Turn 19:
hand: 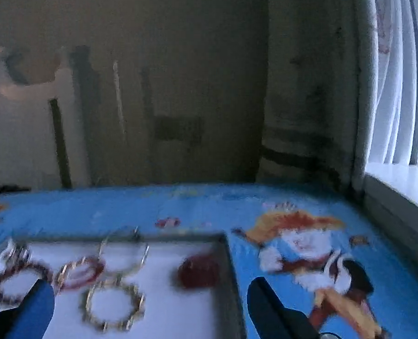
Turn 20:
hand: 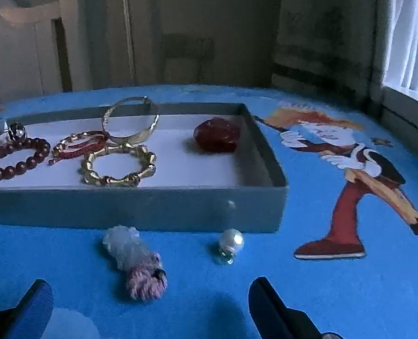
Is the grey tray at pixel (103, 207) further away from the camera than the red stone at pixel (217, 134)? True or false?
False
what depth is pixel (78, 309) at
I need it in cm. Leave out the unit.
11.3
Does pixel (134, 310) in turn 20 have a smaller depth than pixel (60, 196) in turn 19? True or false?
True
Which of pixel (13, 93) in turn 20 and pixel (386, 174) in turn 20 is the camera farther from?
pixel (13, 93) in turn 20
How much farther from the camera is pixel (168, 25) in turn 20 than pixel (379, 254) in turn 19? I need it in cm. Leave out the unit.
56.7
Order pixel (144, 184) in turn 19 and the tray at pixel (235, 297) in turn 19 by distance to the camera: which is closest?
tray at pixel (235, 297) in turn 19
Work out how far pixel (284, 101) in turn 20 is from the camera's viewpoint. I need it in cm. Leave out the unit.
47.7
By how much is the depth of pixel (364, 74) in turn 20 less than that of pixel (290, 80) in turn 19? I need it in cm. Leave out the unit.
22.6
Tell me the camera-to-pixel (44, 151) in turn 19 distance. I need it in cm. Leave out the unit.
97.5
